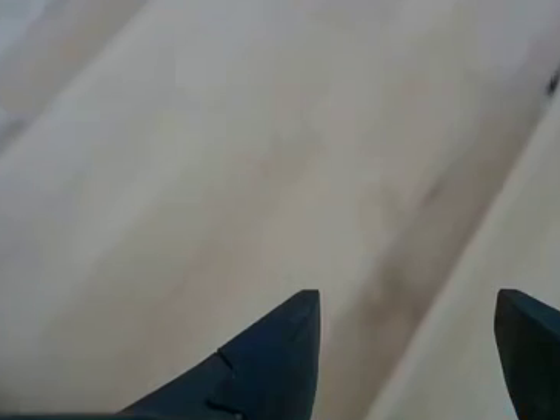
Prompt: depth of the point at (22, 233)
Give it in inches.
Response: That's 13.3in.

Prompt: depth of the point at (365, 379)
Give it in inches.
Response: That's 11.6in.

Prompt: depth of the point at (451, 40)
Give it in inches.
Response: That's 13.8in.

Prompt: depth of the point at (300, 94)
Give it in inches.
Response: That's 13.7in.

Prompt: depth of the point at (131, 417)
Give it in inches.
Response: That's 1.4in.

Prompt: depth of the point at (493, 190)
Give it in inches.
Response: That's 12.6in.

